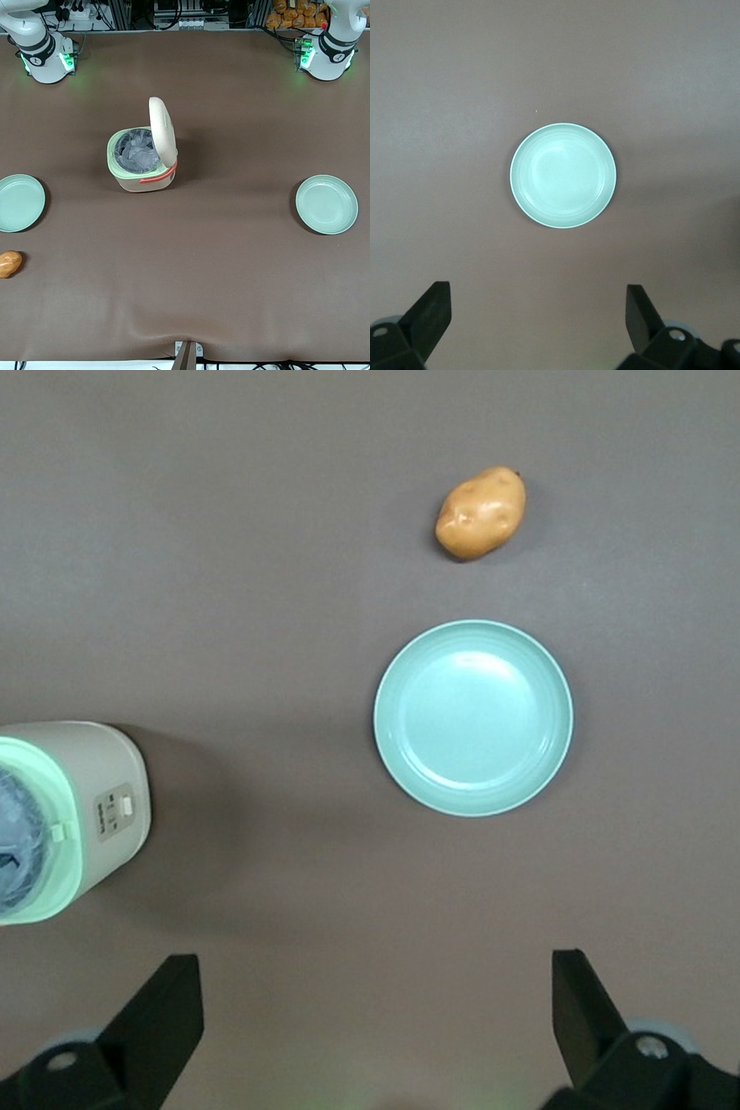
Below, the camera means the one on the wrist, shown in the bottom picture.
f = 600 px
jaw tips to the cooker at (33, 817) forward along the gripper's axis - 12 inches.
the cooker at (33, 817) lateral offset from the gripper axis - 12 inches left.
